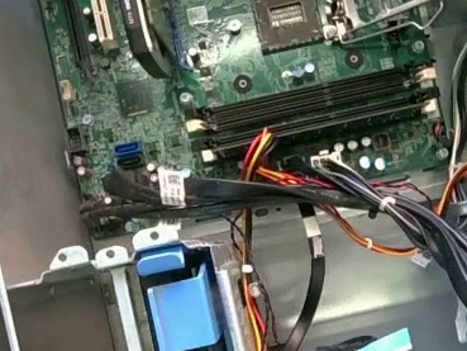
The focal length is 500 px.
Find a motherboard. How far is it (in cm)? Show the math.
Location: (195, 38)
Edges: (53, 65), (429, 46)
Span in pixels = √((429 − 53)² + (65 − 46)²) = 376 px
Actual span ≈ 24.8 cm
Distance from the camera = focal length × actual span / span in pixels = 500 × 24.8 / 376 = 33.0 cm
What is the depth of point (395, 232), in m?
0.34
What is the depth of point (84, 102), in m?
0.33
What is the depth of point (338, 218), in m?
0.30
